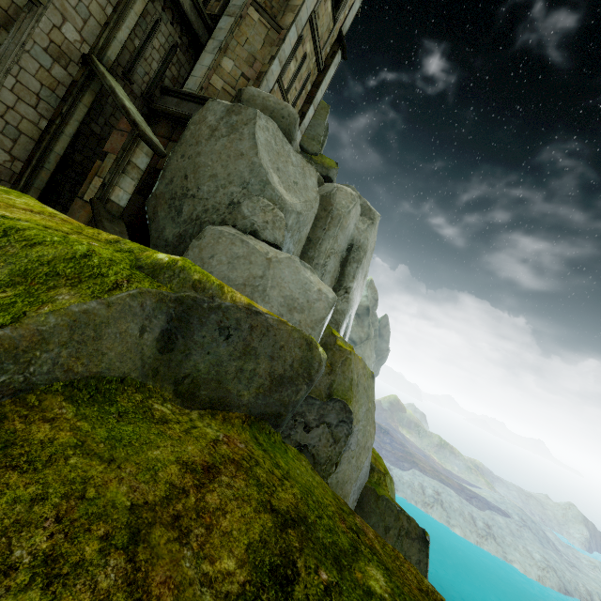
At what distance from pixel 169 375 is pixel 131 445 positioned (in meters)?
0.88

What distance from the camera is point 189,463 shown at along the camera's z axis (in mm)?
2023

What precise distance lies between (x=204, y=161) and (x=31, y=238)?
849 centimetres

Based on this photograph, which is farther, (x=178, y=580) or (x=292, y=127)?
(x=292, y=127)

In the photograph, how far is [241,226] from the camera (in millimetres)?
8484

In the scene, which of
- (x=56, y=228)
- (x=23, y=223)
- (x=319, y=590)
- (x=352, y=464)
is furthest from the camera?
(x=352, y=464)

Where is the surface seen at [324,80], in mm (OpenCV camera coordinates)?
(1332, -12252, 16719)

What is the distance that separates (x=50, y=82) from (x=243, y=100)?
5.81 metres

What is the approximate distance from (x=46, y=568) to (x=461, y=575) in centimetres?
4997

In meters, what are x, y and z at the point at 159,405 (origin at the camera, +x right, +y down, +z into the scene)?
(-1.16, 0.86, 2.46)

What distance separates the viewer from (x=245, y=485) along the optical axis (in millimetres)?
2145

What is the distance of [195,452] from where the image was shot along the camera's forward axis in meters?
2.17

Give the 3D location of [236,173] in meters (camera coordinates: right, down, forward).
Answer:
(-1.96, -3.88, 9.16)

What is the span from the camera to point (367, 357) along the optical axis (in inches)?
2434

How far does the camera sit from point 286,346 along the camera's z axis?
3.32 meters

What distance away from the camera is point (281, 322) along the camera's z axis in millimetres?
3350

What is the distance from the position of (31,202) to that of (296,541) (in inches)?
173

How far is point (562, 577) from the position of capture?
40.7 meters

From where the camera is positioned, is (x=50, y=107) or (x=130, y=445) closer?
(x=130, y=445)

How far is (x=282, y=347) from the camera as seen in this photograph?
10.8 feet

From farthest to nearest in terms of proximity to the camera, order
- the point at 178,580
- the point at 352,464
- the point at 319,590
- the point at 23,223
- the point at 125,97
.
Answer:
1. the point at 352,464
2. the point at 125,97
3. the point at 23,223
4. the point at 319,590
5. the point at 178,580

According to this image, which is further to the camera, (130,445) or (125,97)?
(125,97)

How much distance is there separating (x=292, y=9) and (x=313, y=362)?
52.3 feet
